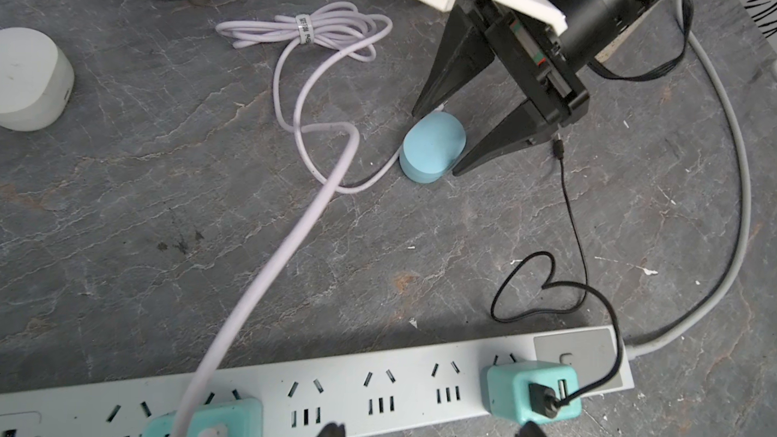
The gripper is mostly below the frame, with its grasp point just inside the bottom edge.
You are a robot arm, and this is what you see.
**find the forward offset of the blue headset case @ [429, 154] from the fingertips along the gripper's pointing direction
Answer in a sentence.**
The blue headset case @ [429, 154] lies ahead of the gripper tips, along the gripper axis, by 218 mm.

